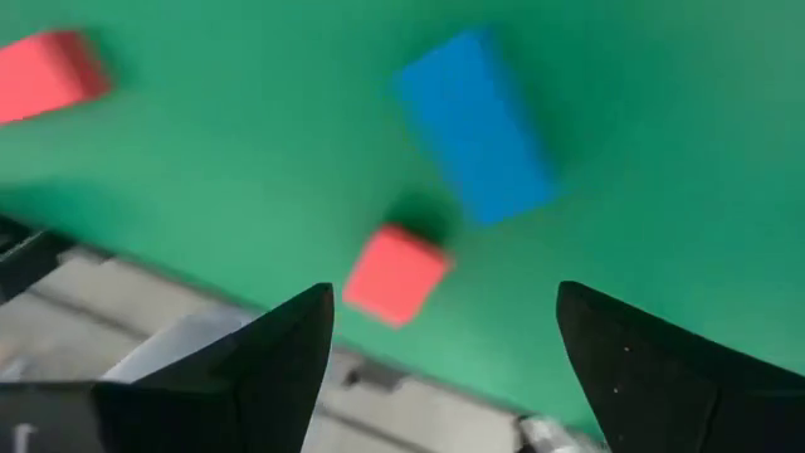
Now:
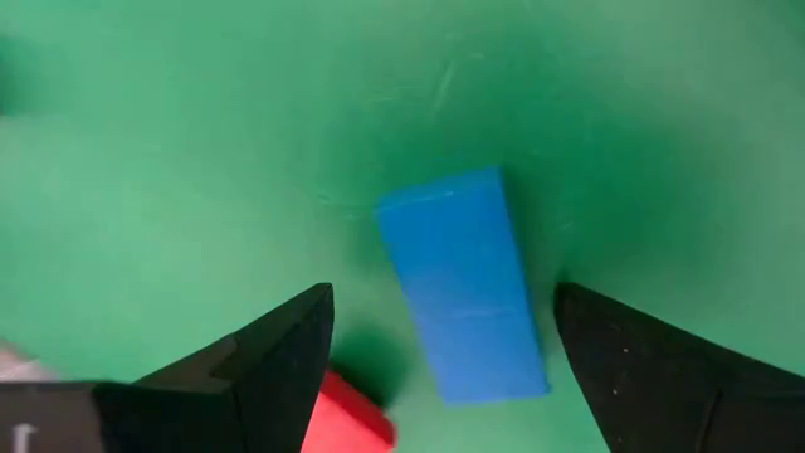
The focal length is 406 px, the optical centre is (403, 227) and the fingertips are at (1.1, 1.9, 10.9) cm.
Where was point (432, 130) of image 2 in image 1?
[428, 4]
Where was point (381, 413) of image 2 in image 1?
[439, 251]
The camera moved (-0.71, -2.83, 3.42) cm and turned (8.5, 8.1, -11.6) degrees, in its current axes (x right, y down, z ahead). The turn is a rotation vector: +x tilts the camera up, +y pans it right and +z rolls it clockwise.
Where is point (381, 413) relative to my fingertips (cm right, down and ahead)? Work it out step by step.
Match in image 1: (439, 251)
Lens distortion: small
Corrected for the turn = (439, 251) rotated by (-8.5, -8.1, 11.6) degrees = (370, 313)
Shift in y = 313 - 413 = -100 px
Pixels from centre = 313 - 227 = 86 px
Depth = (focal length · move down - pixels from centre · move ahead) / shift = (406 · (-2.83) - 86 · 3.42) / (-100) = (-1148.98 - 294.12) / (-100) = -1443.1 / (-100) = 14.4 cm
Right of the camera = (x - centre x) · depth / focal length = (381 - 403) · 14.4 / 406 = -0.8 cm
Down from the camera = (y - centre y) · depth / focal length = (413 - 227) · 14.4 / 406 = 6.6 cm
From the fingertips = (right, down, depth) - fingertips = (-0.8, 6.6, 14.4) - (1.1, 1.9, 10.9) = (-1.9, 4.7, 3.5) cm
Between the fingers? no
